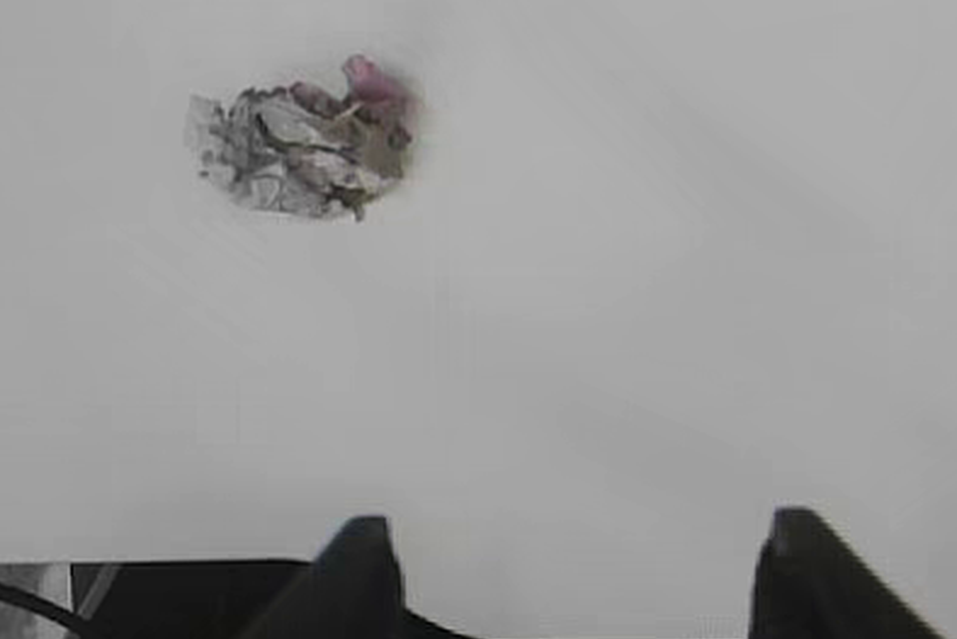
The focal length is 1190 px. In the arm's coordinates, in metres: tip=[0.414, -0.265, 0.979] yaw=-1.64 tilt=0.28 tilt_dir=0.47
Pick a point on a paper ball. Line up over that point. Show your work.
Paper ball: pixel (302, 146)
Where the gripper would land: (666, 259)
Offset right in the image: about -0.091 m
Offset up in the image: about 0.029 m
Image right, in the arm's axes = (cos(yaw), sin(yaw)) = (cos(-1.64), sin(-1.64)) = (-0.069, -0.998)
Image up, in the arm's axes = (-sin(yaw), cos(yaw)) = (0.998, -0.069)
Move = offset right * image right + offset up * image up = -0.091 * (-0.069, -0.998) + 0.029 * (0.998, -0.069) = (0.035, 0.089) m
Target = tip + move = (0.414, -0.265) + (0.035, 0.089) = (0.449, -0.176) m
Length of the move = sqrt(0.035^2 + 0.089^2) = 0.096 m
Lined up before the move (within 0.02 m)? 0.096 >= 0.02, so no
